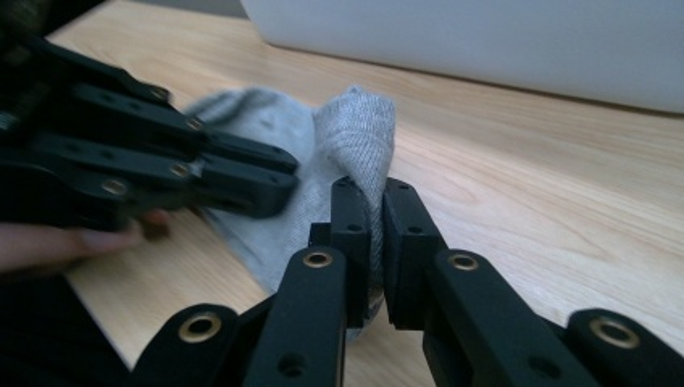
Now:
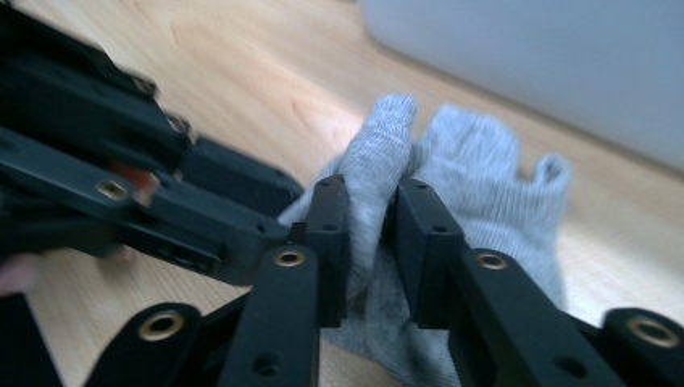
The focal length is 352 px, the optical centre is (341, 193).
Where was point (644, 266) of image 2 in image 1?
[415, 133]
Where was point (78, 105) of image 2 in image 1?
moved
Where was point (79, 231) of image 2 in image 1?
on the gripper
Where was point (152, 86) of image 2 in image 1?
moved
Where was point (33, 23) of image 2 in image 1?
moved
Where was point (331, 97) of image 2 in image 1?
[235, 82]
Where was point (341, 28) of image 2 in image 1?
[246, 39]
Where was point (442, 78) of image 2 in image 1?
[310, 55]
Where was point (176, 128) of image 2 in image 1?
moved
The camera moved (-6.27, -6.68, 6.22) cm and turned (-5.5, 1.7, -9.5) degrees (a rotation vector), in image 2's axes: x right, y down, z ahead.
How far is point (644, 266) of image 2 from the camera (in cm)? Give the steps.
Match in image 1: (415, 133)
Lens distortion: small
Corrected for the turn = (415, 133) rotated by (5.5, -1.7, 9.5) degrees = (417, 111)
Parallax in x = 417 - 644 = -227 px
Pixels from centre = 417 - 341 = 76 px
Depth = (focal length * move right - pixels from centre * move ahead) / parallax = (352 * (-6.27) - 76 * 6.22) / (-227) = (-2207.04 - 472.72) / (-227) = -2679.76 / (-227) = 11.8 cm
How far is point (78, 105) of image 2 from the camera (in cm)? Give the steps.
Match in image 1: it moved, so can't triangulate
Estimated depth ≈ 10.7 cm
